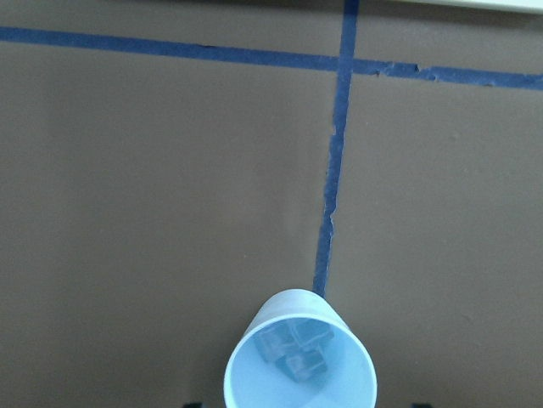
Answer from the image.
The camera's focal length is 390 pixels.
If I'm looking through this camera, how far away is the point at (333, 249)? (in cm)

27.3 centimetres

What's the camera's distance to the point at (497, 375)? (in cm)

27.6 centimetres

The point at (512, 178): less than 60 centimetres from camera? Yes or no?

Yes

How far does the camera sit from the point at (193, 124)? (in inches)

10.6 inches

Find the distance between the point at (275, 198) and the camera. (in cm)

27.2 centimetres

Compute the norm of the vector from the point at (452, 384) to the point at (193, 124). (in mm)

258 millimetres

